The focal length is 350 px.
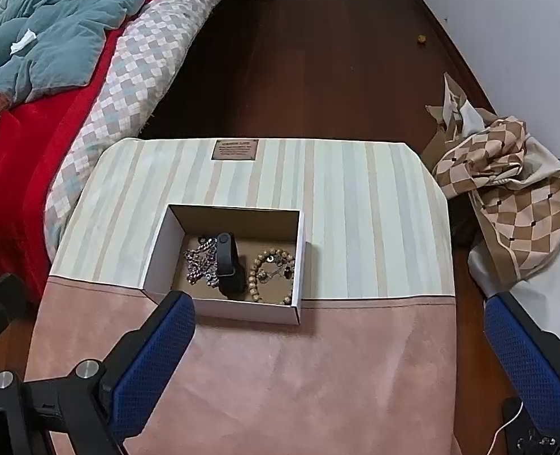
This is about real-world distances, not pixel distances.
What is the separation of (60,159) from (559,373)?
71.4 cm

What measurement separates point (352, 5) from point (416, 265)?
2.036 m

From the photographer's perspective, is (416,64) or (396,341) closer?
(396,341)

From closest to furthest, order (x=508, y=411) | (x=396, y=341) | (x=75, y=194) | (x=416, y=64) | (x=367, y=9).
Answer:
(x=396, y=341), (x=75, y=194), (x=508, y=411), (x=416, y=64), (x=367, y=9)

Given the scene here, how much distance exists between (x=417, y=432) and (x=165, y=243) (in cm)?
38.3

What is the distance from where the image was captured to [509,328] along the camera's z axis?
3.33 inches

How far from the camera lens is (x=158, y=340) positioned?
0.309ft

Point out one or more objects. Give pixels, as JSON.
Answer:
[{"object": "chain", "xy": [200, 261]}]

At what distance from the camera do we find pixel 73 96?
2.141 ft

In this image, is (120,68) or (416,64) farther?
(416,64)

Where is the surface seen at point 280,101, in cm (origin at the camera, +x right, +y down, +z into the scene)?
(-0.7, -50.5, 134.9)

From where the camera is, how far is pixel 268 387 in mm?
380

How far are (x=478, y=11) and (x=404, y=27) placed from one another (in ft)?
2.040

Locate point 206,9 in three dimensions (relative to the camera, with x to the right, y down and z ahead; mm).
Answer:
(-296, -764, 1055)

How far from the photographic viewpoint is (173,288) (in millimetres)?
456

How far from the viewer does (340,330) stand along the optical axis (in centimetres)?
40.7

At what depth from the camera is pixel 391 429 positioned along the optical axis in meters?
0.335

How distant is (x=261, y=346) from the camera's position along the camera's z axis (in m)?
0.407
